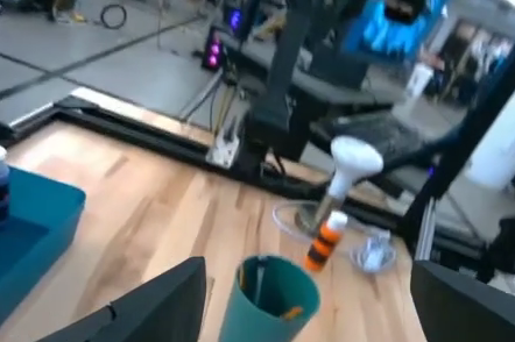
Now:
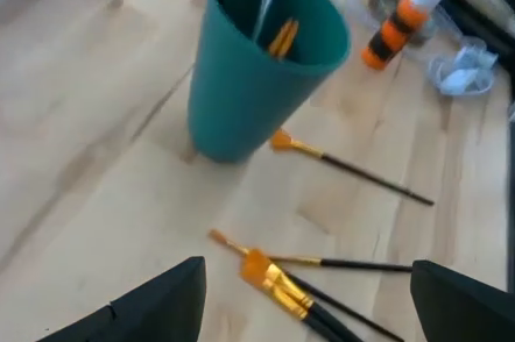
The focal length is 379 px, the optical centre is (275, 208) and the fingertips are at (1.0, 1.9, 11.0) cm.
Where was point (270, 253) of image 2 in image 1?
out of view
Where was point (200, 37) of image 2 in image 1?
[227, 313]
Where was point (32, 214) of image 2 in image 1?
out of view
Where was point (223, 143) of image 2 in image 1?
out of view
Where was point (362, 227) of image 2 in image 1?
out of view
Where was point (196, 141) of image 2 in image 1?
out of view
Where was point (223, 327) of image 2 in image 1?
out of view
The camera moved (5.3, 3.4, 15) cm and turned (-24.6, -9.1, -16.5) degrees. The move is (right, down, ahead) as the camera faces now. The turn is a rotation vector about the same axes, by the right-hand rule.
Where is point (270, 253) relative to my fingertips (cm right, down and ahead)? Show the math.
In image 1: out of view, so can't triangulate
Estimated depth ~ 28.0 cm
Right of the camera = (x - centre x) * depth / focal length = (270 - 275) * 28.0 / 379 = -0.4 cm
Down from the camera = (y - centre y) * depth / focal length = (253 - 208) * 28.0 / 379 = 3.3 cm
From the fingertips = (right, down, depth) - fingertips = (-0.4, 3.3, 28.0) - (1.0, 1.9, 11.0) = (-1.4, 1.4, 17.0) cm
Between the fingers? no
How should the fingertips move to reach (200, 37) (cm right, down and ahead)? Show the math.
In image 1: (227, 313)
Lens distortion: small
Corrected for the turn = (227, 313) rotated by (24.6, 9.1, 16.5) degrees = (284, 140)
Disparity in y = 140 - 37 = 103 px
Pixels from centre = 140 - 208 = -68 px
Depth = (focal length * move down - pixels from centre * move ahead) / disparity = (379 * 3.4 - (-68) * 15) / 103 = (1288.6 - (-1020)) / 103 = 2308.6 / 103 = 22.4 cm
Right of the camera = (x - centre x) * depth / focal length = (200 - 275) * 22.4 / 379 = -4.4 cm
Down from the camera = (y - centre y) * depth / focal length = (37 - 208) * 22.4 / 379 = -10.1 cm
From the fingertips = (right, down, depth) - fingertips = (-4.4, -10.1, 22.4) - (1.0, 1.9, 11.0) = (-5.4, -12.0, 11.4) cm
Between the fingers? no
